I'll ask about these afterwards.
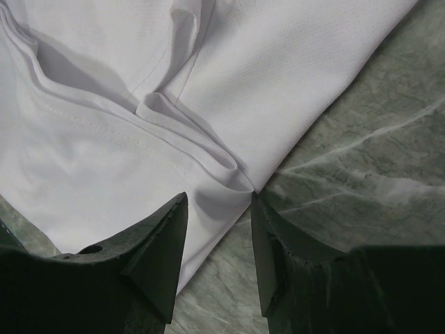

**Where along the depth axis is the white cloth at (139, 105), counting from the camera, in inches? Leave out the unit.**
6.0

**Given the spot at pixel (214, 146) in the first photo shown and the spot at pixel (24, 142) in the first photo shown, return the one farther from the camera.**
spot at pixel (24, 142) in the first photo shown

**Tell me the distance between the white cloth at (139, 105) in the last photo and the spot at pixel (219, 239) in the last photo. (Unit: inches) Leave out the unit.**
3.7

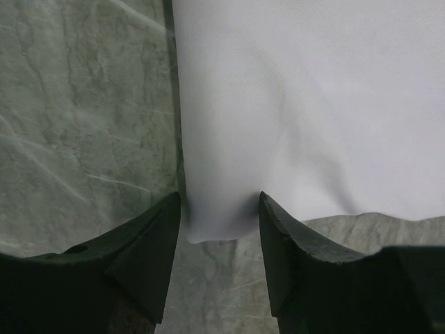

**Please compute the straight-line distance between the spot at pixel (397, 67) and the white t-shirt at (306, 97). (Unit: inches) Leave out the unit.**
2.2

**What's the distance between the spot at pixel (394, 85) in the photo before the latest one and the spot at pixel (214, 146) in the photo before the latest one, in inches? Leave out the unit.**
3.4

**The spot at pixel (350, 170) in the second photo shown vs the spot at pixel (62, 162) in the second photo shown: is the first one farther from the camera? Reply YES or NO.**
YES

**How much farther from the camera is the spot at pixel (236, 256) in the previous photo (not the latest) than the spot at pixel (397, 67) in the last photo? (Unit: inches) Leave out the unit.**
1.6

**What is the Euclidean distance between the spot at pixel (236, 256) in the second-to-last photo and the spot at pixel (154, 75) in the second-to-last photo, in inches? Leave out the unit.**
4.9

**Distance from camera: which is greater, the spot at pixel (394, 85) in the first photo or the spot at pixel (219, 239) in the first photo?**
spot at pixel (219, 239) in the first photo

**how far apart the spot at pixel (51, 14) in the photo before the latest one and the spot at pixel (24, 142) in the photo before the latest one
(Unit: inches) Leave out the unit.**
4.4

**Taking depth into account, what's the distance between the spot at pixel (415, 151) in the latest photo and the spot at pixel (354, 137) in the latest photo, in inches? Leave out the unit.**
1.8

